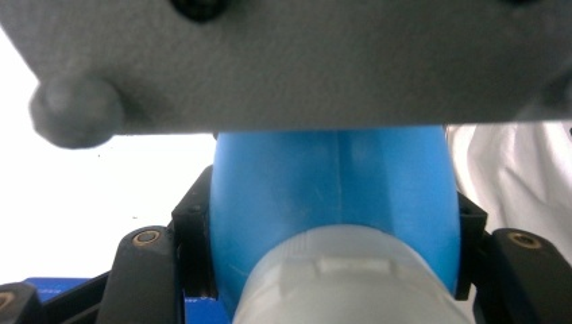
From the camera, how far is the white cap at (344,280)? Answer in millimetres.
54mm

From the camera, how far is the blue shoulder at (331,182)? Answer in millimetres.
68mm

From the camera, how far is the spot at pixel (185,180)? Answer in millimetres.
316mm

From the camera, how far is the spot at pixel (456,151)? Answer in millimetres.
387mm

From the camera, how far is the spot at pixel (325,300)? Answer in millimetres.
51mm

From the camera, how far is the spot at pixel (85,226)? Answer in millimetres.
325mm

